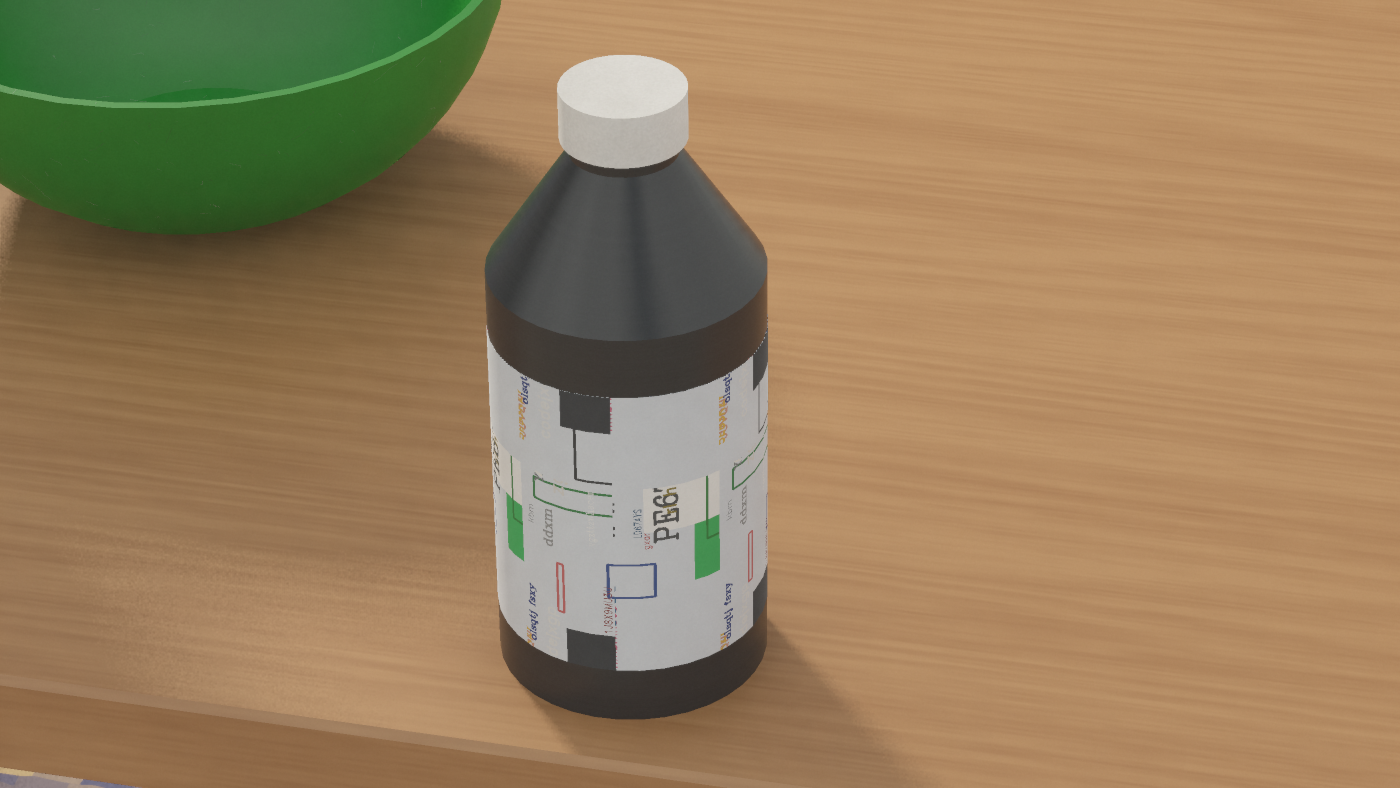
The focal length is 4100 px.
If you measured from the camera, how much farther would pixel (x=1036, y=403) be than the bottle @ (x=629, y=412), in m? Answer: around 0.164 metres
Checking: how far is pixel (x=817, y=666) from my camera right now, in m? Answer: around 1.016 metres
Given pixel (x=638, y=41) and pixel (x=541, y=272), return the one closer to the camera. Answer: pixel (x=541, y=272)
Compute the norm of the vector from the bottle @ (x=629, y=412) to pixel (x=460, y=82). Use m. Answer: around 0.247 metres
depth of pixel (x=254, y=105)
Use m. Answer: around 1.114 metres
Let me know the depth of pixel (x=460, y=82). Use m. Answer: around 1.171 metres
